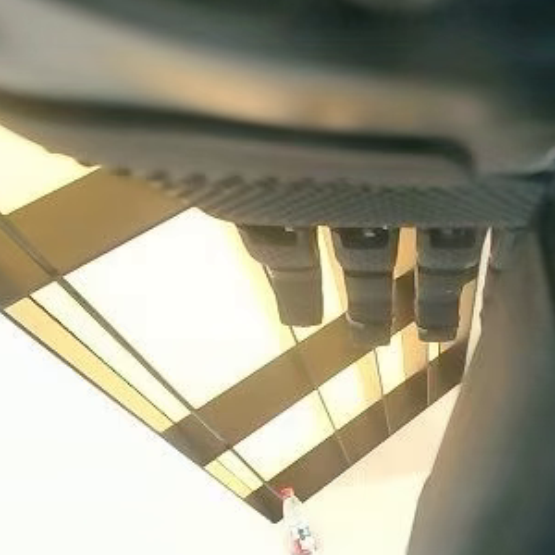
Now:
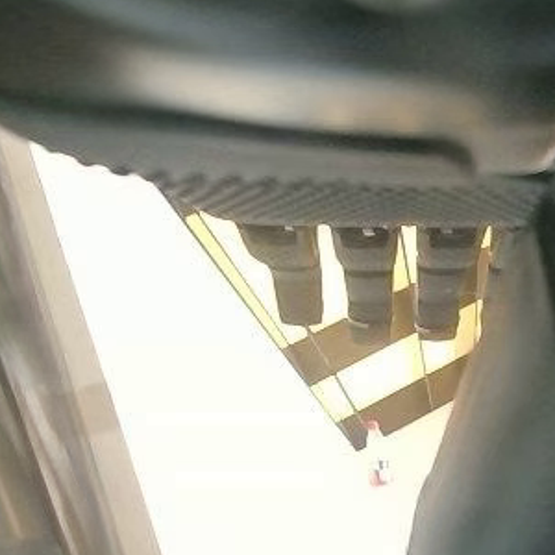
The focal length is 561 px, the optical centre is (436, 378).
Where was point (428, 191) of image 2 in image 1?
on the gripper
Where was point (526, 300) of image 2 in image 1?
on the gripper
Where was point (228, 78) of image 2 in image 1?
on the gripper
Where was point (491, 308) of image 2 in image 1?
on the gripper
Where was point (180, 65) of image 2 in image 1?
on the gripper
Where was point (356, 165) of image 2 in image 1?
on the gripper
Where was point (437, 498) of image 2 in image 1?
on the gripper
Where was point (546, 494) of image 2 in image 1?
on the gripper
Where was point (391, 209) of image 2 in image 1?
on the gripper
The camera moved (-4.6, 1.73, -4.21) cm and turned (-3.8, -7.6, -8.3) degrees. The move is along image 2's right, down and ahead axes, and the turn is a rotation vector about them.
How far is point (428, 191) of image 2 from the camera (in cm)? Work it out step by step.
Same point in image 1: it moves with the camera, so can't triangulate
Depth by eye: about 6.4 cm
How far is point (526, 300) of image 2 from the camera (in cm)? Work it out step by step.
Same point in image 1: it moves with the camera, so can't triangulate
Depth by eye: about 5.7 cm
